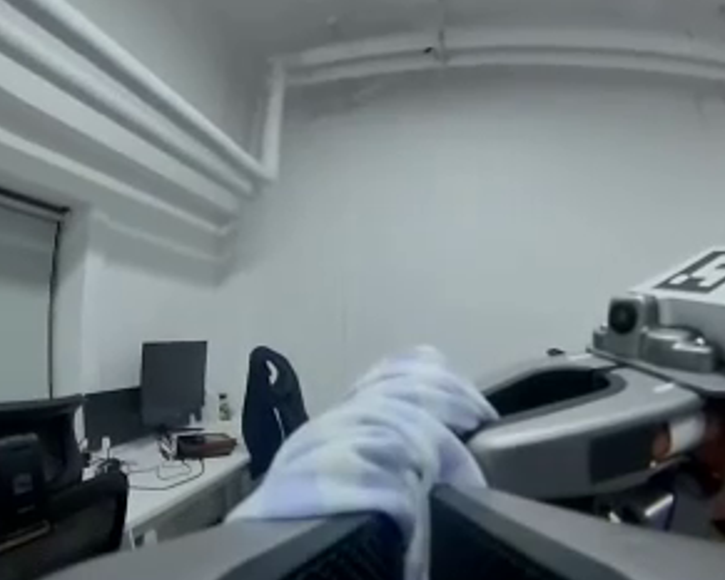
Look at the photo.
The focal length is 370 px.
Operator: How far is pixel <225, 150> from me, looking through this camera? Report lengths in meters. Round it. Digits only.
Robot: 1.51
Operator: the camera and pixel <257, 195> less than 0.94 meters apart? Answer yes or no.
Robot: No.
